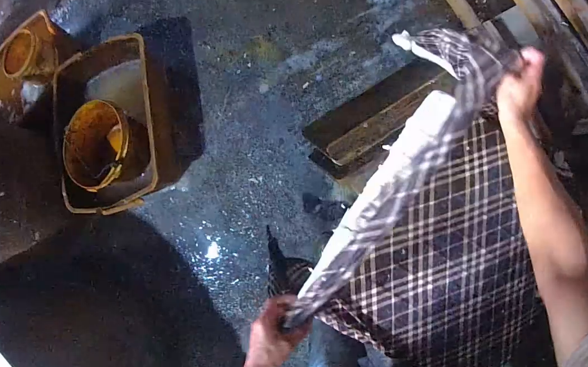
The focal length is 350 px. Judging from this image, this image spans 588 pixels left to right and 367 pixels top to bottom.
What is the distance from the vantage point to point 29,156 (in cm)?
113.9

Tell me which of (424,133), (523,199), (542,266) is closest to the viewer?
(542,266)

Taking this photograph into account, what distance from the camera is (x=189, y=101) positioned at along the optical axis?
126.8 centimetres

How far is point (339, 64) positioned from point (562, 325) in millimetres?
1189

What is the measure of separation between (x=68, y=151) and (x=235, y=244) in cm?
69.7

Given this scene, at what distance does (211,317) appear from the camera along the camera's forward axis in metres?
1.268

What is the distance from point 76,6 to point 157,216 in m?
1.083

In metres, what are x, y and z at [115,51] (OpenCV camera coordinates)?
(-0.738, -0.512, 1.178)

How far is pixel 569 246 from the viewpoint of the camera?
27.9 centimetres

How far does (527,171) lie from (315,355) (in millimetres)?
566

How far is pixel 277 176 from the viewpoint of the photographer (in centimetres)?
127.1

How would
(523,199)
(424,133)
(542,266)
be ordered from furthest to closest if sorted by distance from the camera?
(424,133) > (523,199) > (542,266)

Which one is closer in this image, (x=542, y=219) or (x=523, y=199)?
(x=542, y=219)

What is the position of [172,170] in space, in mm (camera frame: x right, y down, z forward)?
(-479, -48, 1288)

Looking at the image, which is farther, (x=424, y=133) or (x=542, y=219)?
(x=424, y=133)

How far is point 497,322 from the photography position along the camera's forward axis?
1.991 ft

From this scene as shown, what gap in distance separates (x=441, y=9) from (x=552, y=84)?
1.858ft

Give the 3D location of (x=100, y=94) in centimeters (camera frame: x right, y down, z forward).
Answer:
(-76.0, -33.0, 114.8)

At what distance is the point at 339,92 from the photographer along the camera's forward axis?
4.130 feet

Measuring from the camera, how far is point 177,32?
1.238m

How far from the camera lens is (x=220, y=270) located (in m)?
1.283

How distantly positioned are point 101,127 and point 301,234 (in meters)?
0.824
